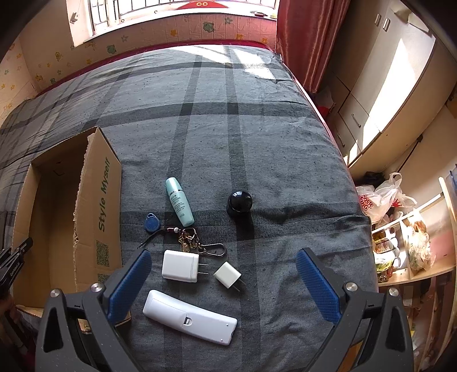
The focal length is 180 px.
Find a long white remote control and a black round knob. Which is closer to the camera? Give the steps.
Long white remote control: at (210, 326), depth ≈ 19.4 cm
Black round knob: at (240, 200), depth ≈ 25.6 cm
Comparison: 19.4 < 25.6
Closer: long white remote control
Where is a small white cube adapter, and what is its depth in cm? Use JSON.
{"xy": [180, 266], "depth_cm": 22.4}
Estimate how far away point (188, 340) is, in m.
0.189
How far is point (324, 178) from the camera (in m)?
0.308
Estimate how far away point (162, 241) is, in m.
0.257
